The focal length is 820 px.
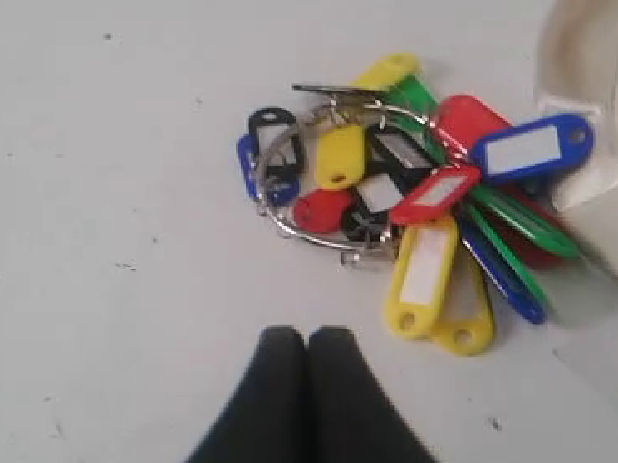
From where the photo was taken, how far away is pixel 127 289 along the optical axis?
0.303 m

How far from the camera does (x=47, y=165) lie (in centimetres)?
35.3

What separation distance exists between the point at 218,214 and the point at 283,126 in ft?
0.167

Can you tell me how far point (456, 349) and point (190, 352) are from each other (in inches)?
3.52

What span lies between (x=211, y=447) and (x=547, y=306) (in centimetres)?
22.2

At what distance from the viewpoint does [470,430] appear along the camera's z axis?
25.7cm

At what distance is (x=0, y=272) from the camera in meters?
0.313

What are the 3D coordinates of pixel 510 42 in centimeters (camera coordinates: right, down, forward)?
(9.6, -9.0, 38.4)

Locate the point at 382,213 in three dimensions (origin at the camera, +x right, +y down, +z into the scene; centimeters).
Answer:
(2.7, -0.7, 29.7)

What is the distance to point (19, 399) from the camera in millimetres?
275

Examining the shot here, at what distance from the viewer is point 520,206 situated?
301 mm

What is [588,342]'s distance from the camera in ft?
0.906

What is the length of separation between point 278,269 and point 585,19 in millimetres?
168

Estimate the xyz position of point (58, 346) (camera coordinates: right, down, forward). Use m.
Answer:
(-0.087, 0.040, 0.289)

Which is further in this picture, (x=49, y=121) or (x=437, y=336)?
(x=49, y=121)

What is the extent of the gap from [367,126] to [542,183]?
0.245ft

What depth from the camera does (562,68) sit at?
0.319m

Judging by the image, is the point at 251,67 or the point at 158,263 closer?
the point at 158,263

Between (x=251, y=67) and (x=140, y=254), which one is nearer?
(x=140, y=254)

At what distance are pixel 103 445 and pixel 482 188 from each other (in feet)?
0.517

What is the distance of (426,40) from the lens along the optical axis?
390 mm
